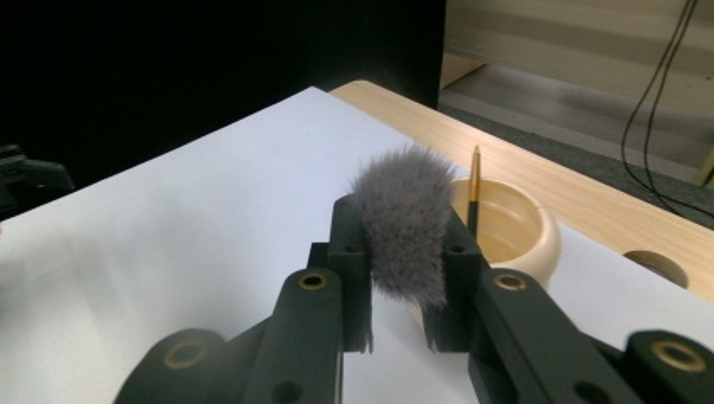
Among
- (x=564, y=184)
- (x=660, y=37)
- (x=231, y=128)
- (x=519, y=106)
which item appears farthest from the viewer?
(x=519, y=106)

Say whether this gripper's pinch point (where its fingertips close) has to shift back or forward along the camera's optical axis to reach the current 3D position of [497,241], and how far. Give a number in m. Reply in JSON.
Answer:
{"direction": "forward", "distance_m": 0.170}

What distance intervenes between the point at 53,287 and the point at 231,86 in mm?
755

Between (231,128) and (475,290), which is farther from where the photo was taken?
(231,128)

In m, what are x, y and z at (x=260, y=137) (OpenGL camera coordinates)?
(-0.145, 0.096, -0.551)

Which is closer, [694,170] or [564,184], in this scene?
[564,184]

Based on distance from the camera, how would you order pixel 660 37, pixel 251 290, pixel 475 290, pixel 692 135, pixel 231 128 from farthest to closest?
pixel 692 135
pixel 660 37
pixel 231 128
pixel 251 290
pixel 475 290

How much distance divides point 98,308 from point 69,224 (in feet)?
0.565

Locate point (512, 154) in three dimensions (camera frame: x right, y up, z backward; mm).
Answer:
(202, 60, -471)

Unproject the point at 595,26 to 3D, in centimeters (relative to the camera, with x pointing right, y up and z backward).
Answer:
(79.4, 58.1, -120.6)

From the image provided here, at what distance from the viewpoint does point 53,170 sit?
0.326 meters

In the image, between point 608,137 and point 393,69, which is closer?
point 393,69

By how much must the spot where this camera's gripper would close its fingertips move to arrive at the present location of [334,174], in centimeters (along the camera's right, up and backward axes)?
(-3.6, 4.0, -34.6)

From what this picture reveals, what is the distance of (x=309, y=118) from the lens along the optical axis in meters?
0.572

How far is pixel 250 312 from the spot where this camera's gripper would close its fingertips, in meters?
0.256

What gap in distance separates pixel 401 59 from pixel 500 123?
670mm

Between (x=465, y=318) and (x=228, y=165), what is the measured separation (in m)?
0.479

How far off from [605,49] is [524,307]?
1505 millimetres

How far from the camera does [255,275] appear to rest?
0.357 meters

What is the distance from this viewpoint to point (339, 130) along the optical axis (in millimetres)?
531

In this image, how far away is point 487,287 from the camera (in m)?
0.069

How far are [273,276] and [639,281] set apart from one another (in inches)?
12.39

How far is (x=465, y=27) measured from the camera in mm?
1578

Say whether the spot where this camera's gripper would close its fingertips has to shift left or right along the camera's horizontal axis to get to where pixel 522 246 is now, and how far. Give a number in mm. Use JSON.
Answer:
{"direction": "right", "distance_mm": 109}

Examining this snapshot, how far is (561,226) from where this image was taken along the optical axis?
13.65 inches

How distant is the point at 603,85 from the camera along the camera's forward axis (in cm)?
128.0

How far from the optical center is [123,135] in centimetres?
93.5
